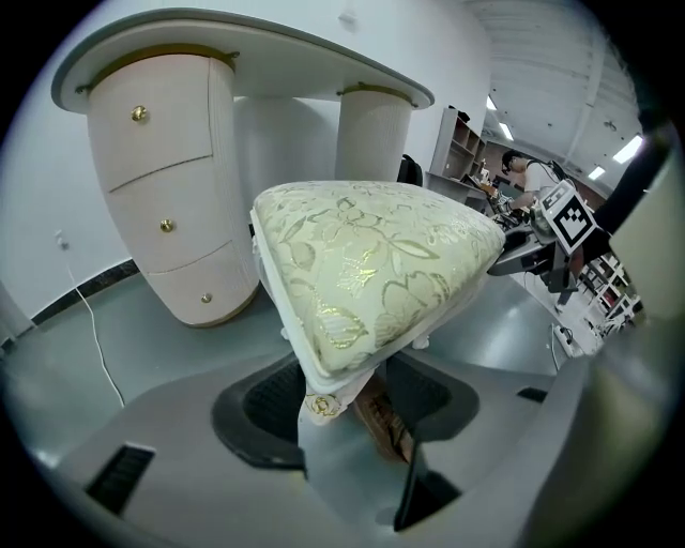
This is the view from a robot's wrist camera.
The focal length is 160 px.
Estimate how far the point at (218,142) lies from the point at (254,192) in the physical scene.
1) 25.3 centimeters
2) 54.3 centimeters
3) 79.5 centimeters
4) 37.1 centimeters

2) 54.3 centimeters

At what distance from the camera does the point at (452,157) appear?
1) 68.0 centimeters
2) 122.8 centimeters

2) 122.8 centimeters

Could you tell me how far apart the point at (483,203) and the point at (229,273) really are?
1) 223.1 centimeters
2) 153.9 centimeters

1) 223.1 centimeters

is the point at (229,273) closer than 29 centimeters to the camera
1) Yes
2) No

2) No

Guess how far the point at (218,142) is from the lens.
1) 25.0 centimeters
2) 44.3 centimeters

1) 25.0 centimeters

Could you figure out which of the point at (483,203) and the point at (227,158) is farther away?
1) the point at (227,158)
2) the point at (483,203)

2) the point at (483,203)

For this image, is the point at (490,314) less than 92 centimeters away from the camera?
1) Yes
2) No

1) Yes

